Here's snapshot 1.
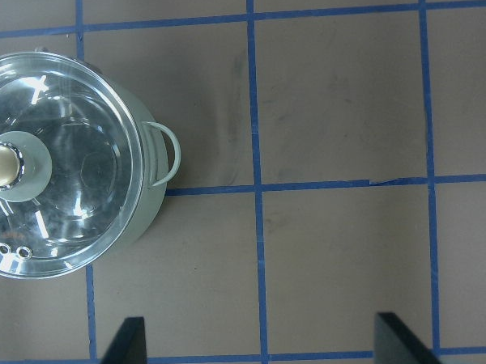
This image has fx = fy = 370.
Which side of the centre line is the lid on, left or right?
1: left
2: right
1
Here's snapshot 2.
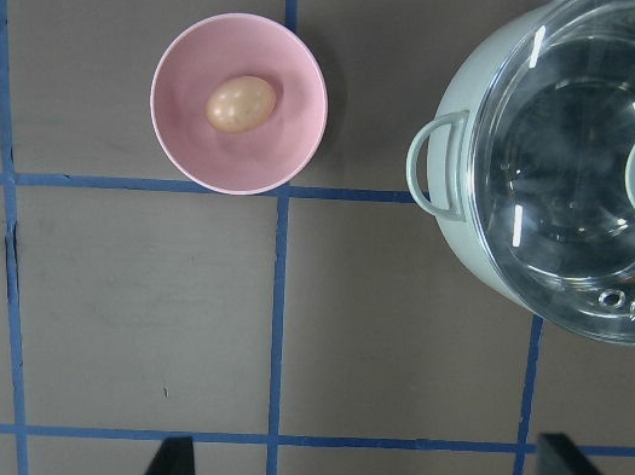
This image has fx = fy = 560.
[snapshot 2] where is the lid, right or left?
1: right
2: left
1
